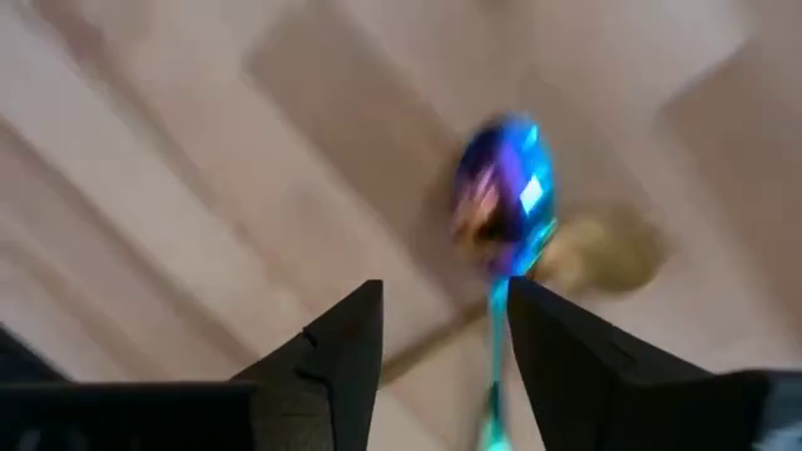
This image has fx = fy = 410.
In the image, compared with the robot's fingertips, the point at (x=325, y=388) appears lower.
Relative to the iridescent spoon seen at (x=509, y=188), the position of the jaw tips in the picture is lower.
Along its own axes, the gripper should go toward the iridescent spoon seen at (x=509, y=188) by 0.9 inches to the right and 0.8 inches up.
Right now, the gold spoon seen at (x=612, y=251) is 3.2 inches from the gripper tips.
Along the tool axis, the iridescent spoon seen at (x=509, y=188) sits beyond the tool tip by 1.3 inches.
